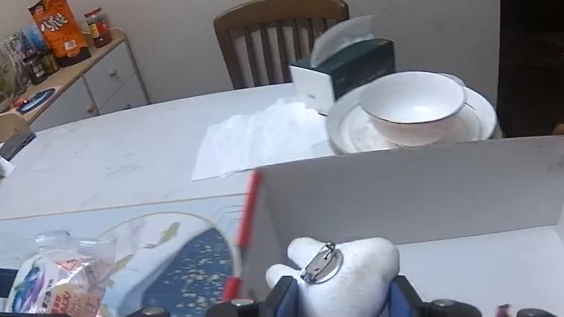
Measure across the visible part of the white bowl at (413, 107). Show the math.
Real size ≈ 10.7 cm
Edge pixels: (362, 108), (461, 108)
Size in pixels = 461 − 362 = 99 px
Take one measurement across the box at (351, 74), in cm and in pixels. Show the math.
Real size ≈ 16.3 cm
Edge pixels: (296, 91), (394, 61)
Size in pixels = √((394 − 296)² + (91 − 61)²) = 102 px
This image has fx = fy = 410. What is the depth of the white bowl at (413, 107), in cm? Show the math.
Distance from the camera = focal length × real size ÷ size in pixels = 410 × 10.7 ÷ 99 = 44.3 cm
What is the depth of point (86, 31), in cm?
116.4
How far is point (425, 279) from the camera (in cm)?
35.7
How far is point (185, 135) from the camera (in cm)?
62.4
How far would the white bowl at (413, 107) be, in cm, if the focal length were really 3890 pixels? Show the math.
Distance from the camera = focal length × real size ÷ size in pixels = 3890 × 10.7 ÷ 99 = 420.4 cm
